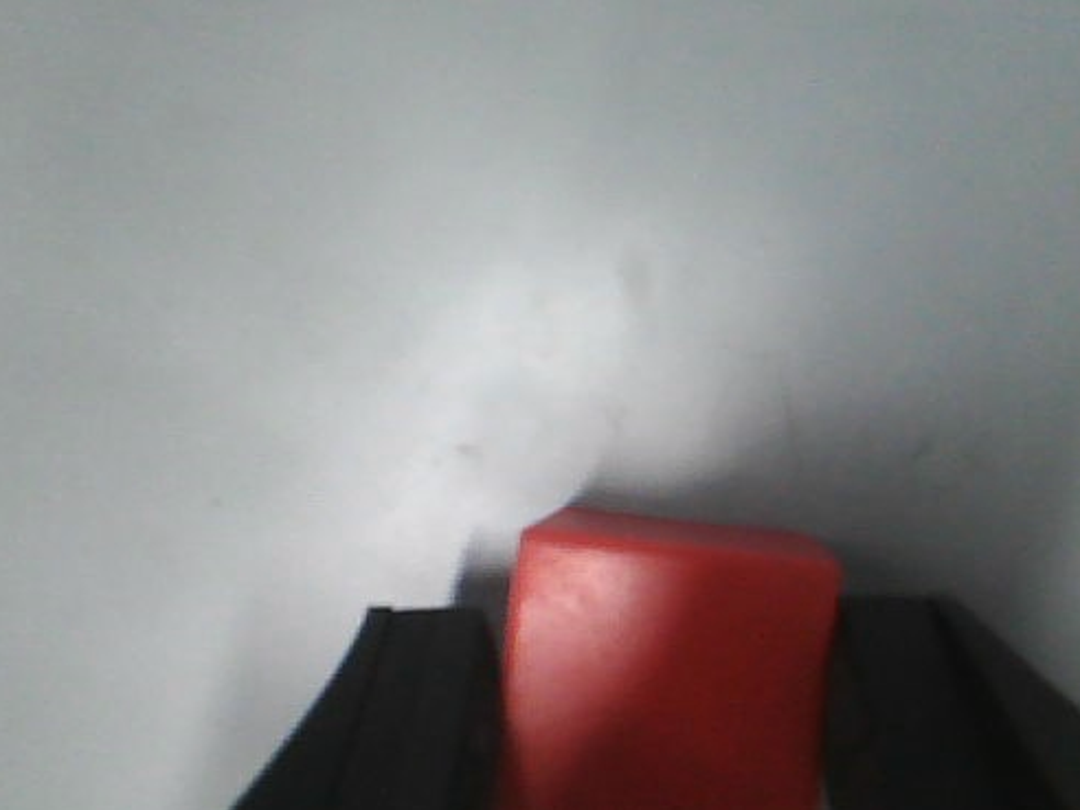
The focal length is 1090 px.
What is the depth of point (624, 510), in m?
0.16
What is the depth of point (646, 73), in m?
0.16
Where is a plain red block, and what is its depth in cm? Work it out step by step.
Pixel: (666, 659)
Edges: (504, 682), (821, 714)
Apparent size = √((821 − 504)² + (714 − 682)²) = 319 px
Actual size ≈ 3.2 cm
Depth = focal length × actual size ÷ apparent size = 1090 × 3.2 ÷ 319 = 10.9 cm
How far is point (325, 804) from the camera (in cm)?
8.2
